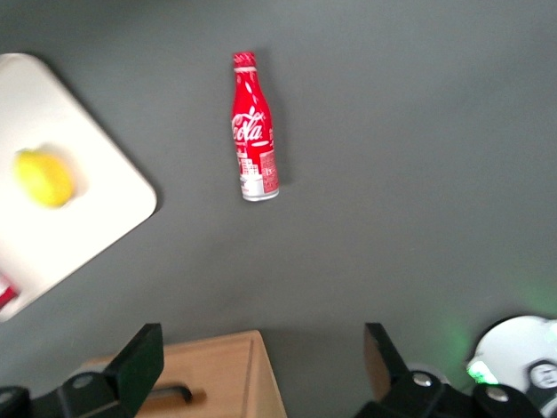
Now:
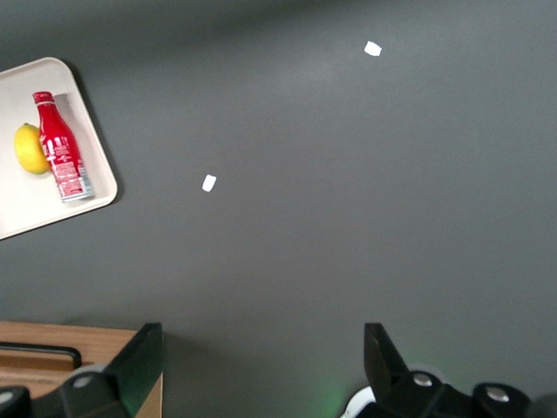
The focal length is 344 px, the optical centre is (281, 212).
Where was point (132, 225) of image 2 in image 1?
[187, 229]
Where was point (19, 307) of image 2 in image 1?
[100, 346]
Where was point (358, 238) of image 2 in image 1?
[462, 166]
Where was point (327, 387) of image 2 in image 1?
[451, 335]
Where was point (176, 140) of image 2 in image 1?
[204, 111]
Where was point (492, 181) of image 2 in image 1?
out of view
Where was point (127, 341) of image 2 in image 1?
[226, 351]
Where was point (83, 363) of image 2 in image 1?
[194, 394]
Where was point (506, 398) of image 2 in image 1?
on the gripper
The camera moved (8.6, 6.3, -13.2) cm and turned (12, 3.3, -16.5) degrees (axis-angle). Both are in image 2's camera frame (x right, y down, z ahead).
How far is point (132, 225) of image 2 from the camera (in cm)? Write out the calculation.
Match in image 1: (187, 229)
Lens distortion: small
Without the rotation = (187, 229) rotated by (-12, -3.3, 16.5) degrees = (151, 271)
Shift in y = 271 - 225 = 46 px
Pixels from centre = 271 - 212 = 59 px
Depth = (focal length * move down - pixels from centre * move ahead) / shift = (344 * 6.3 - 59 * (-13.2)) / 46 = (2167.2 - (-778.8)) / 46 = 2946 / 46 = 64.0 cm
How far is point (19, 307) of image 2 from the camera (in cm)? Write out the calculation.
Match in image 1: (100, 346)
Lens distortion: small
Without the rotation = (100, 346) rotated by (-12, -3.3, 16.5) degrees = (8, 372)
Shift in y = 372 - 307 = 65 px
Pixels from centre = 372 - 212 = 160 px
Depth = (focal length * move down - pixels from centre * move ahead) / shift = (344 * 6.3 - 160 * (-13.2)) / 65 = (2167.2 - (-2112)) / 65 = 4279.2 / 65 = 65.8 cm
